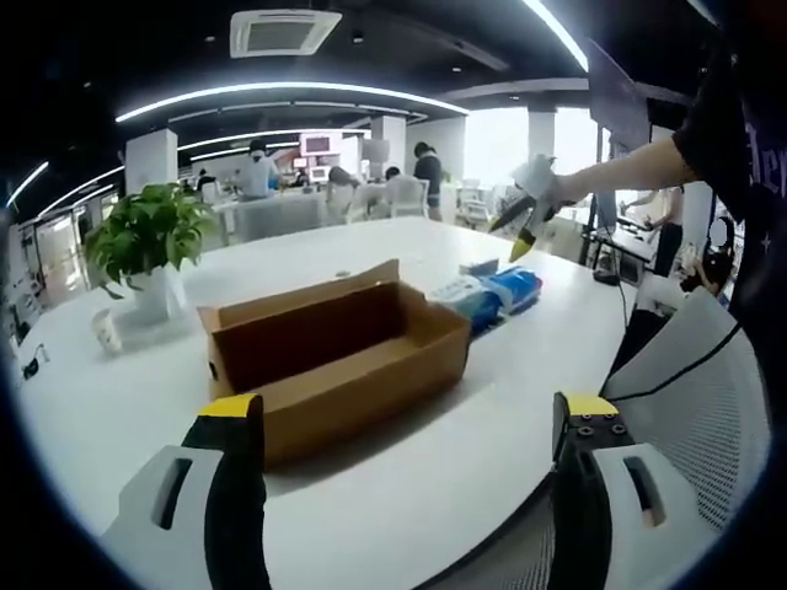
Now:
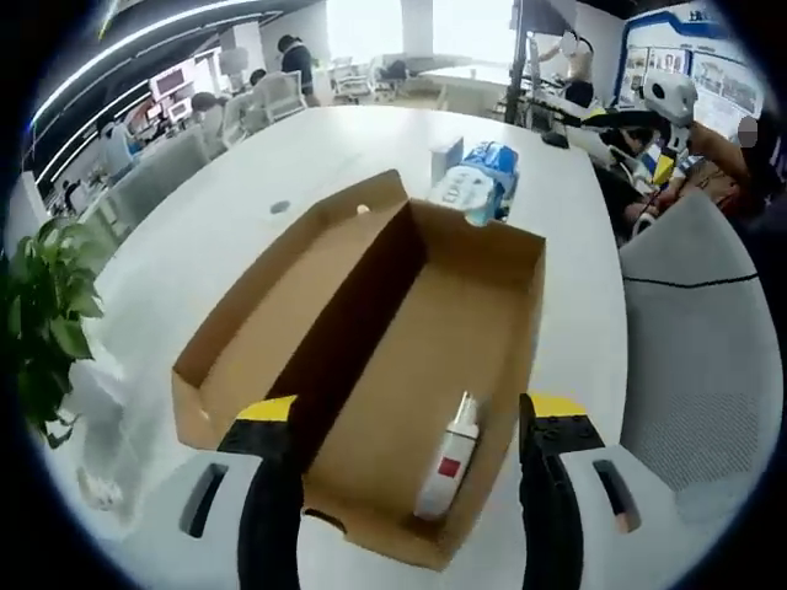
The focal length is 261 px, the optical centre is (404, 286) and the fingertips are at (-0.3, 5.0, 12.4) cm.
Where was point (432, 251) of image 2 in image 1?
[409, 326]
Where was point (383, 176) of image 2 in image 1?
[390, 262]
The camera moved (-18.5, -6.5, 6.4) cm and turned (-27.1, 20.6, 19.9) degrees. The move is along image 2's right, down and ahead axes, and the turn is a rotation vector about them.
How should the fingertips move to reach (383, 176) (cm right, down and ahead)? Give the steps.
In image 1: (390, 262)
Lens distortion: small
Corrected for the turn = (390, 262) rotated by (27.1, -20.6, -19.9) degrees = (242, 140)
Disparity in x = 242 - 383 = -141 px
Pixels from centre = 242 - 404 = -162 px
Depth = (focal length * move right - pixels from centre * move ahead) / disparity = (261 * (-18.5) - (-162) * 6.4) / (-141) = (-4828.5 - (-1036.8)) / (-141) = -3791.7 / (-141) = 26.9 cm
Right of the camera: about -2.4 cm
Down from the camera: about -12.1 cm
From the fingertips = (right, down, depth) - fingertips = (-2.4, -12.1, 26.9) - (-0.3, 5.0, 12.4) = (-2.1, -17.1, 14.5) cm
Would closing now pinch that exact spot? no
